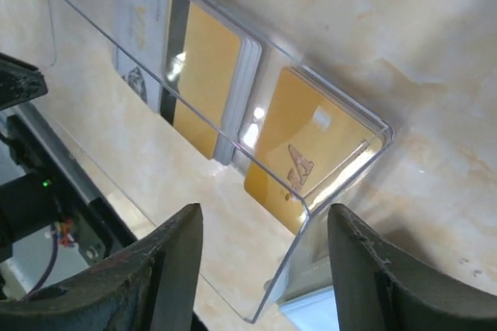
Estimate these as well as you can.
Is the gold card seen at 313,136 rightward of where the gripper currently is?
yes
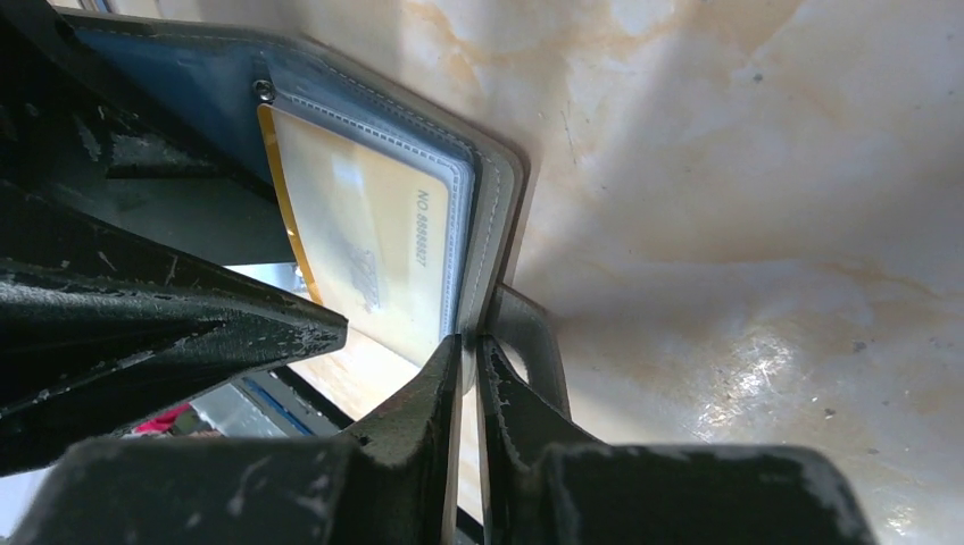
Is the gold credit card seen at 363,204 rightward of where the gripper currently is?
no
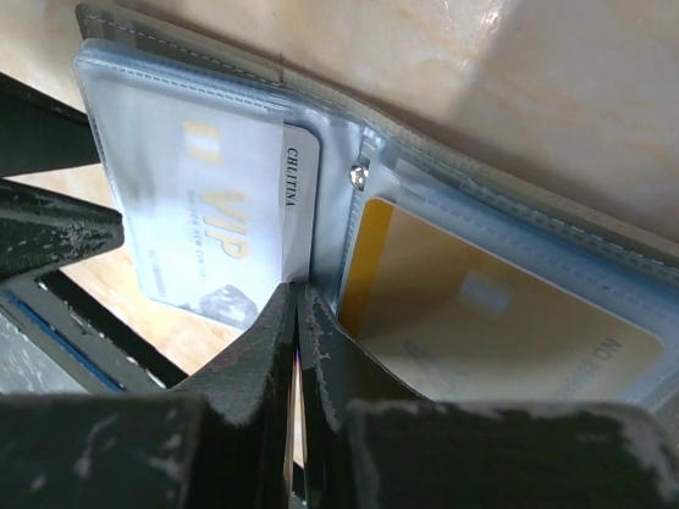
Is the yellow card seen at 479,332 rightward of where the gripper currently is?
yes
